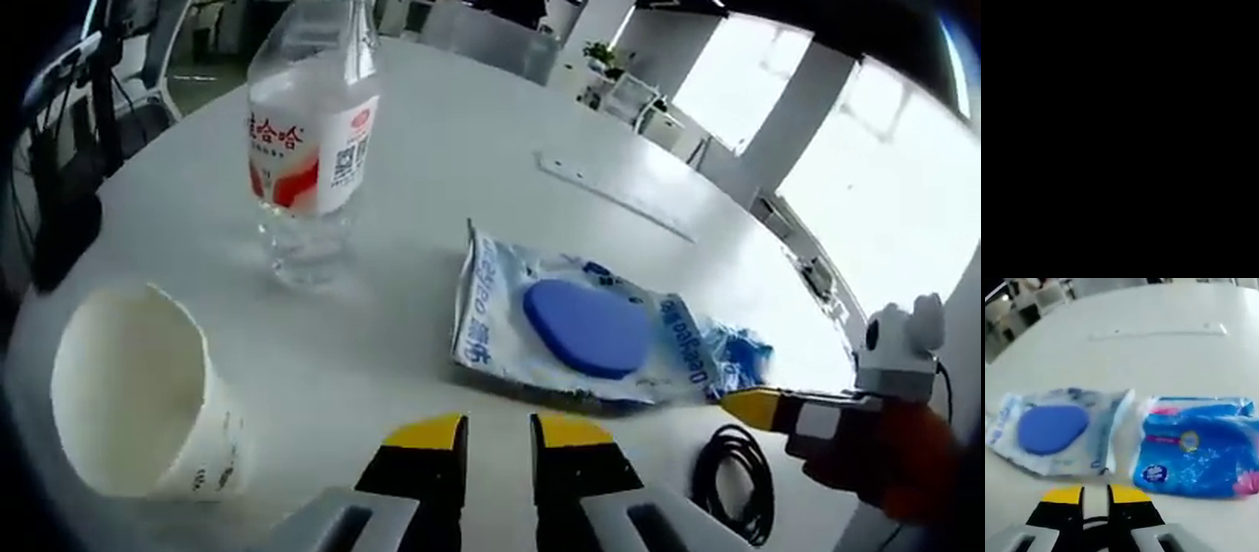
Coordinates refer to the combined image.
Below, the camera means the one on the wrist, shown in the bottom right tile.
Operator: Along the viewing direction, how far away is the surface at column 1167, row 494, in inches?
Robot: It's about 5.2 inches away.
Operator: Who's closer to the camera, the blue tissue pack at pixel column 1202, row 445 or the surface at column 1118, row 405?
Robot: Going with the blue tissue pack at pixel column 1202, row 445.
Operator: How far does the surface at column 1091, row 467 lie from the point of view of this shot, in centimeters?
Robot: I'd say 14.5 centimeters.
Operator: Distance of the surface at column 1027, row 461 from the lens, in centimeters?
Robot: That's 16.7 centimeters.
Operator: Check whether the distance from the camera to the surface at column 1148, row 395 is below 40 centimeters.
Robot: yep
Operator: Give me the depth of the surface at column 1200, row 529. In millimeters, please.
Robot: 105 millimeters from the camera.
